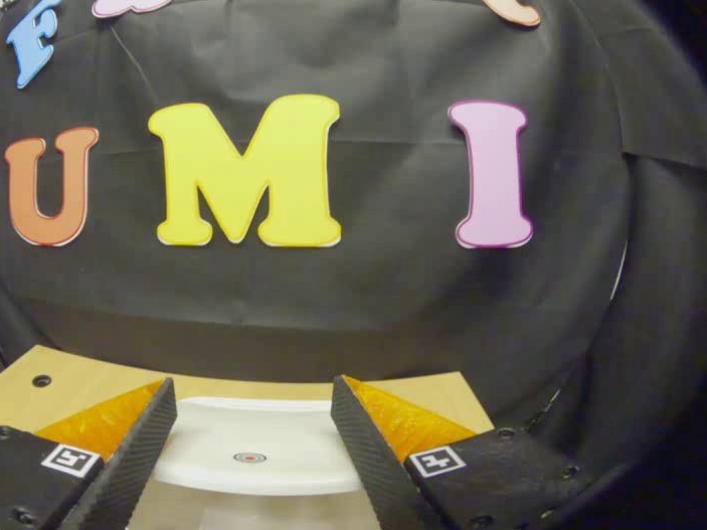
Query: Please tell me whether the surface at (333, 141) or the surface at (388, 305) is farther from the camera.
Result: surface at (388, 305)
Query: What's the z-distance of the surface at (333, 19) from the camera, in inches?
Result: 17.1
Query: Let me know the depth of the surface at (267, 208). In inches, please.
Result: 20.9
